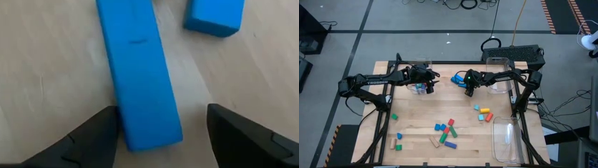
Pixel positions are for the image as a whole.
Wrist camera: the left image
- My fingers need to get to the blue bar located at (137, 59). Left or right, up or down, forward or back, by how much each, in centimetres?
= 1.1 left / 2.8 up / 0.3 back
